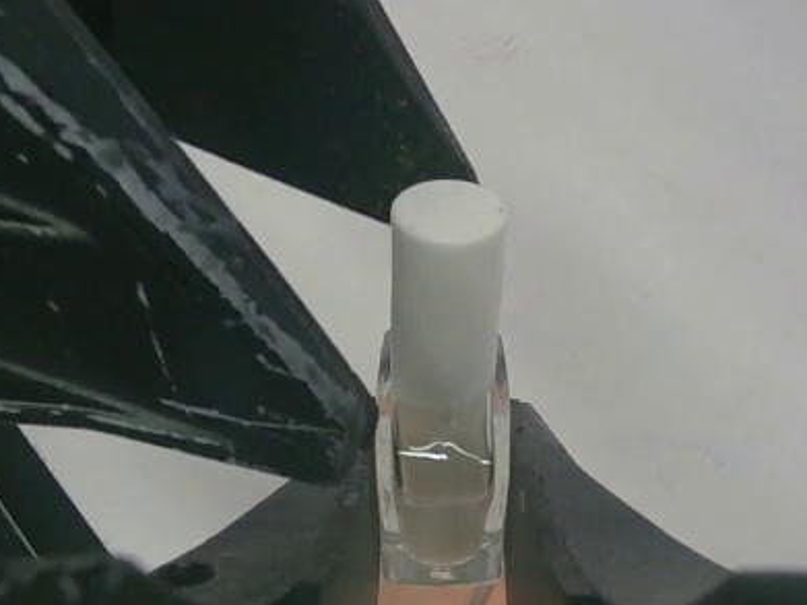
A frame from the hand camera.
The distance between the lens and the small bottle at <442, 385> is 12 centimeters.
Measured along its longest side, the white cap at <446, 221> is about 3 centimeters.
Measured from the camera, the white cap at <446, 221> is 11 centimeters away.
